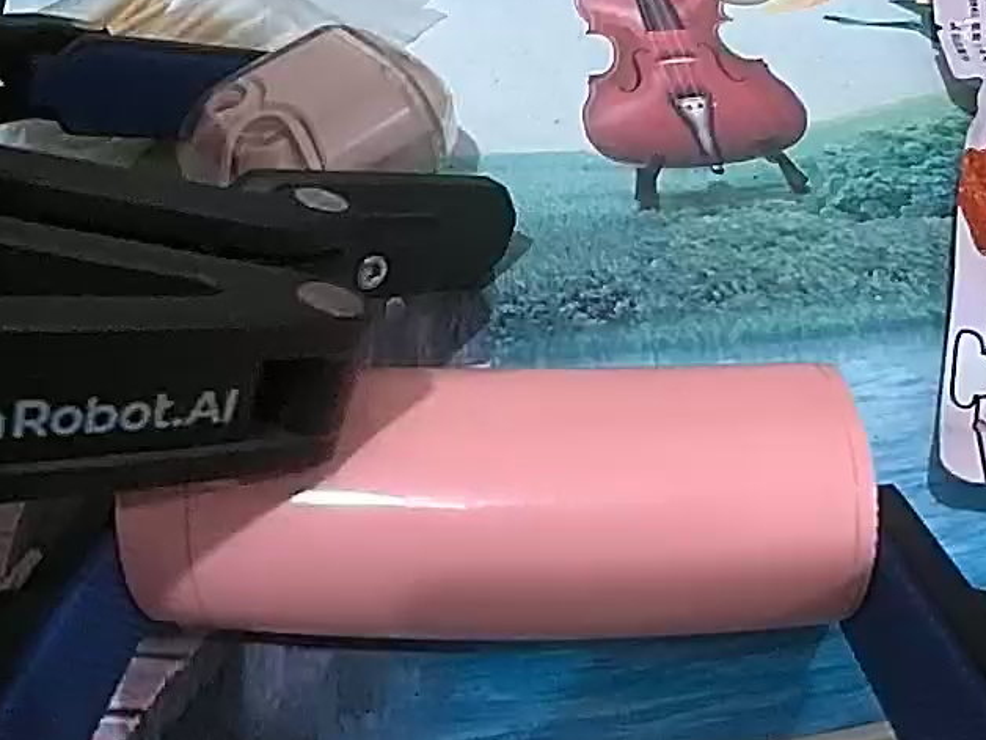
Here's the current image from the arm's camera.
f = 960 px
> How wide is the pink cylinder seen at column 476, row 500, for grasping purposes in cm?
3.1 centimetres.
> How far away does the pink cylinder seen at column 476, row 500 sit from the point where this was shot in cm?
10.2 centimetres.
